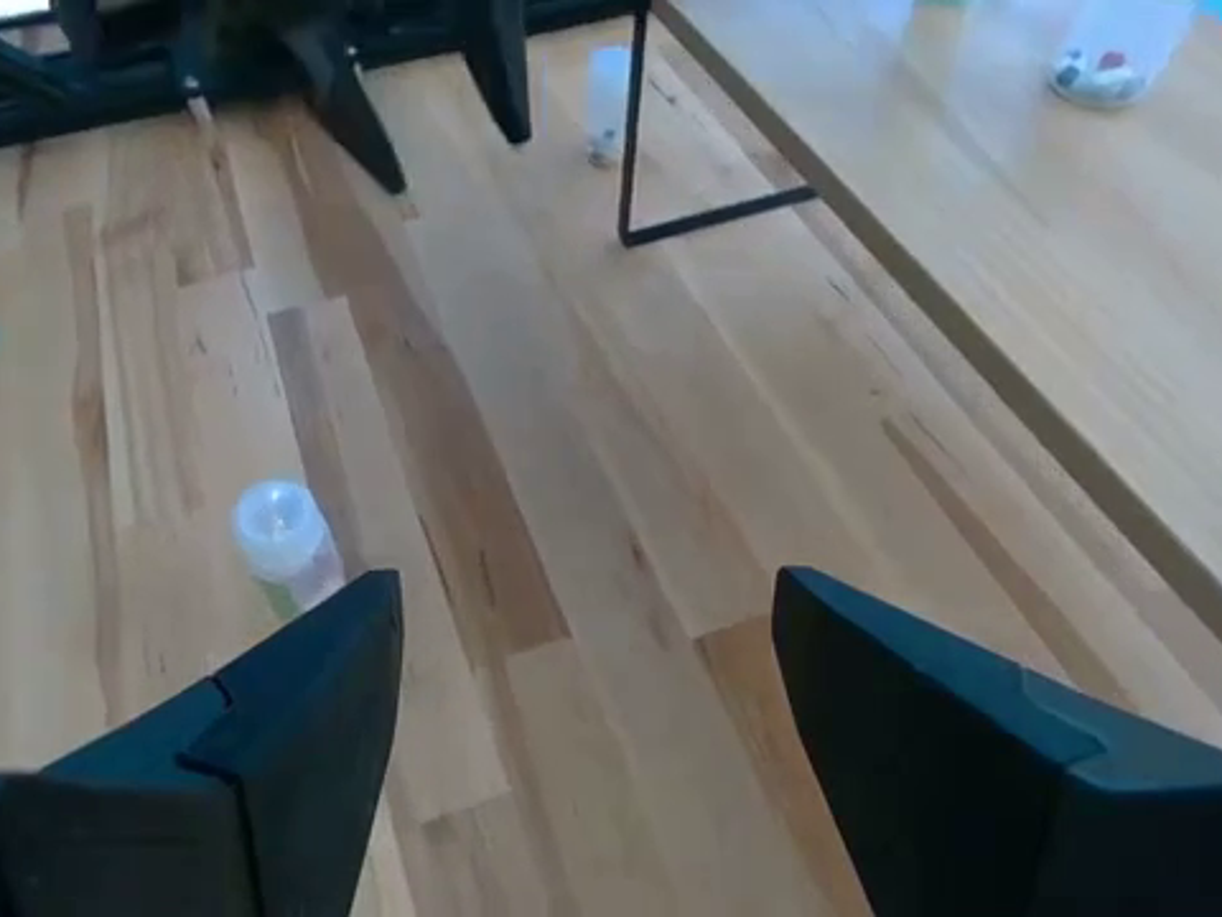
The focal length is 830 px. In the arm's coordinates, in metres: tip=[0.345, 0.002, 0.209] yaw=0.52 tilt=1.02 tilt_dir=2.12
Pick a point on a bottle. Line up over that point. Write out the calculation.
Bottle: pixel (278, 523)
Where the gripper would land: (581, 903)
Offset right in the image ≈ -0.108 m
Offset up in the image ≈ 0.115 m
Image right, in the arm's axes = (cos(yaw), sin(yaw)) = (cos(0.52), sin(0.52)) = (0.868, 0.497)
Image up, in the arm's axes = (-sin(yaw), cos(yaw)) = (-0.497, 0.868)
Move = offset right × image right + offset up × image up = -0.108 × (0.868, 0.497) + 0.115 × (-0.497, 0.868) = (-0.151, 0.046) m
Target = tip + move = (0.345, 0.002) + (-0.151, 0.046) = (0.194, 0.048) m
Distance to move = √((-0.151)² + 0.046²) = 0.158 m
Lined up to begin with (within 0.02 m)? 0.158 ≥ 0.02, so no
